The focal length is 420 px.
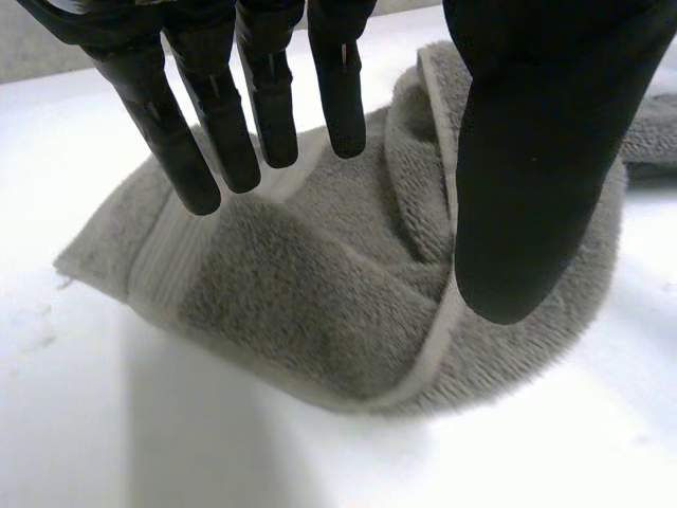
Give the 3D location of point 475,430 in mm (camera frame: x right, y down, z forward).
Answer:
(68, 87, 208)

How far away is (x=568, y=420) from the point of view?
21.0 cm

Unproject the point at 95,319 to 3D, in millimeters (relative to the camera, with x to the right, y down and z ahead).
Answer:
(-146, 37, 247)

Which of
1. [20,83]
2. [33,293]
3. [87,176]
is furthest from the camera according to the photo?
[20,83]

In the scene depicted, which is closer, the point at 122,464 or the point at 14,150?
the point at 122,464

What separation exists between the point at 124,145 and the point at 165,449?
0.996ft

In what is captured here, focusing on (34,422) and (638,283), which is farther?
(638,283)

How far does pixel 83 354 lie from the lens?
0.230 metres

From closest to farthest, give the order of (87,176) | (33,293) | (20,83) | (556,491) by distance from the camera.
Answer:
1. (556,491)
2. (33,293)
3. (87,176)
4. (20,83)

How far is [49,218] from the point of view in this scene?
0.309 metres

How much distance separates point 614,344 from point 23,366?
33.1 cm

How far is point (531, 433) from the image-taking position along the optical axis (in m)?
0.206

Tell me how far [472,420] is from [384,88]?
37.0cm

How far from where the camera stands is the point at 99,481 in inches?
7.28

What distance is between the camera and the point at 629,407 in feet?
0.702

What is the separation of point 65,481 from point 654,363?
1.002 feet

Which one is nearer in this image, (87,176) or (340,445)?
(340,445)

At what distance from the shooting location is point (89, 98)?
1.656 feet

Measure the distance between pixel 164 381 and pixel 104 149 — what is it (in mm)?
267

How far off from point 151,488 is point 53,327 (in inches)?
4.72

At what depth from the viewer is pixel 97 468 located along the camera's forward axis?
18.9 cm

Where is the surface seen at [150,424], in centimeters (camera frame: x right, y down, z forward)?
(-9.3, 8.2, 20.3)

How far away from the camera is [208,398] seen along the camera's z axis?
21.4 centimetres
